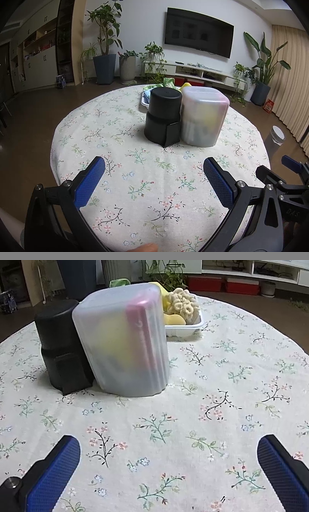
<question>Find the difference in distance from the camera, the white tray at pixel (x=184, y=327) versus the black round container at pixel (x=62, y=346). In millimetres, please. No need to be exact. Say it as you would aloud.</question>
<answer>one hundred millimetres</answer>
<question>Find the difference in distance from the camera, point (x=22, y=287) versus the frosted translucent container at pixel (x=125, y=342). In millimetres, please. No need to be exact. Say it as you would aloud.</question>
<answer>one thousand eight hundred fourteen millimetres</answer>
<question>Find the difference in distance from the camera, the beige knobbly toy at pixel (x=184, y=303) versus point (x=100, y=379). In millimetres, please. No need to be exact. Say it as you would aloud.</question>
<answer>one hundred twelve millimetres</answer>
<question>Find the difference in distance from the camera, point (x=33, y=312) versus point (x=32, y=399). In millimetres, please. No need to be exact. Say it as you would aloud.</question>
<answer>one thousand six hundred eighty-two millimetres</answer>
